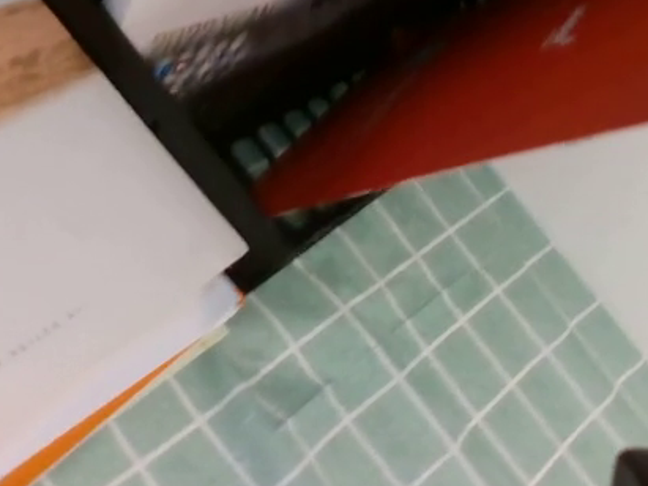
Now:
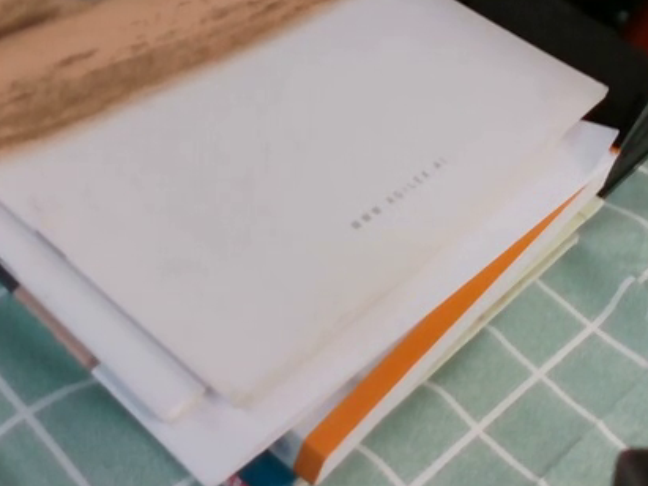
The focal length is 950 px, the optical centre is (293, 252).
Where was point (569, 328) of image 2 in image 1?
[180, 422]
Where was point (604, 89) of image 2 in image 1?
[245, 247]
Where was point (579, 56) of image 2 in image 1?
[233, 209]
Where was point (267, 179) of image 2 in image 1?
out of view
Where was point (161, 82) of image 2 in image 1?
out of view
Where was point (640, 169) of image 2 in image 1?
[295, 262]
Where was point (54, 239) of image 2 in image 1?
out of view
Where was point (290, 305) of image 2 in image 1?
out of view
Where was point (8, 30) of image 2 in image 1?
out of view
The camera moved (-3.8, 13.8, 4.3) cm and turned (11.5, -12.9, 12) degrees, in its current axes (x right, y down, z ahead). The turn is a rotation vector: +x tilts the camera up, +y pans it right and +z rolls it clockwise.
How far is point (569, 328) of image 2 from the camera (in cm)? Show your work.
In image 1: (180, 422)
Lens distortion: small
Corrected for the turn = (180, 422) rotated by (-11.5, 12.9, -12) degrees = (455, 628)
Shift in y = 628 - 328 = 300 px
Pixels from centre = 628 - 252 = 376 px
Depth = (focal length * move down - pixels from centre * move ahead) / shift = (950 * 13.8 - 376 * 4.3) / 300 = (13110 - 1616.8) / 300 = 11493.2 / 300 = 38.3 cm
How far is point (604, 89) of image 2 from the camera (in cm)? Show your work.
In image 1: (245, 247)
Lens distortion: small
Corrected for the turn = (245, 247) rotated by (-11.5, 12.9, -12) degrees = (482, 428)
Shift in y = 428 - 89 = 339 px
Pixels from centre = 428 - 252 = 176 px
Depth = (focal length * move down - pixels from centre * move ahead) / shift = (950 * 13.8 - 176 * 4.3) / 339 = (13110 - 756.8) / 339 = 12353.2 / 339 = 36.4 cm
